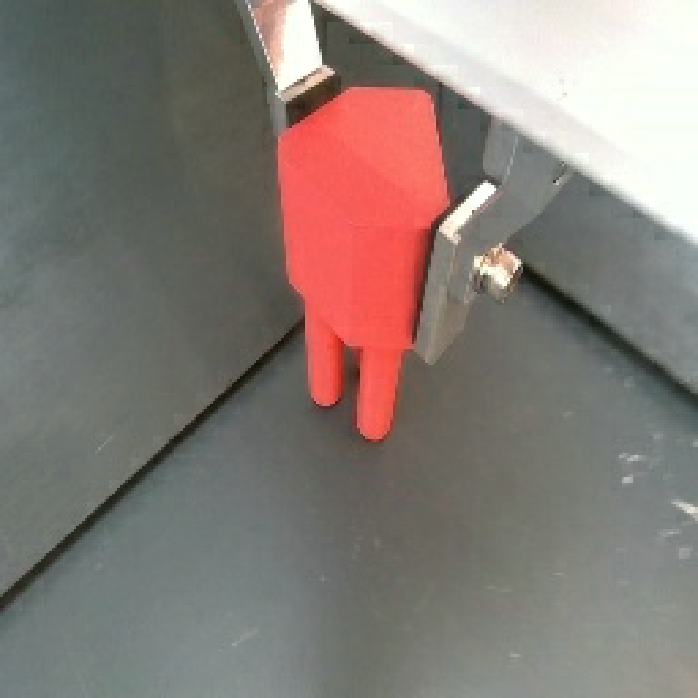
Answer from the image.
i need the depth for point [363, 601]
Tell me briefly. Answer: Estimated at 16.7 centimeters.
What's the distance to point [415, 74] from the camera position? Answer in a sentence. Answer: That's 25.5 centimeters.
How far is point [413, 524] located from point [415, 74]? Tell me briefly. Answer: About 19.5 centimeters.
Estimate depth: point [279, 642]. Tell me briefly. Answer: Around 16.0 centimeters.
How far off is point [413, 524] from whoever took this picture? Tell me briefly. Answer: Estimated at 18.0 centimeters.
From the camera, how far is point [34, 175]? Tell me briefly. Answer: About 16.3 centimeters from the camera.
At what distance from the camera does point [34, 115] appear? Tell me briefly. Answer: Roughly 16.2 centimeters.
